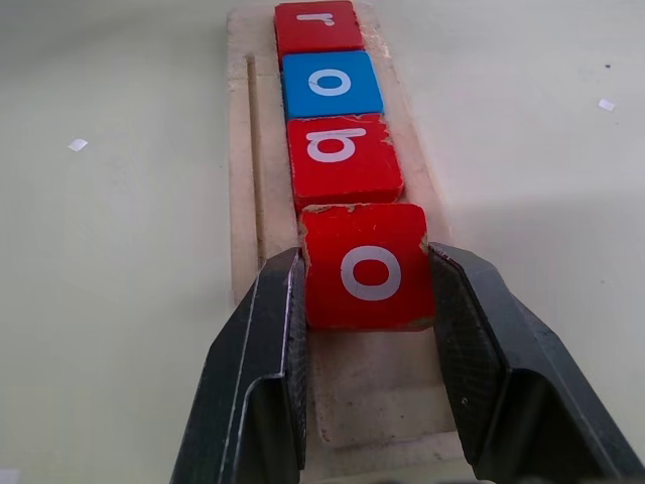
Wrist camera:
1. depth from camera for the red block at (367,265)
0.094 m.
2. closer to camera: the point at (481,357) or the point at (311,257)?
The point at (481,357).
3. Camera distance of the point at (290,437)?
0.065 m.
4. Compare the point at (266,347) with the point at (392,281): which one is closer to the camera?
The point at (266,347).
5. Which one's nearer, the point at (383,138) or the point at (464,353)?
The point at (464,353).
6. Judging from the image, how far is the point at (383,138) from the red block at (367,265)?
0.048 m.
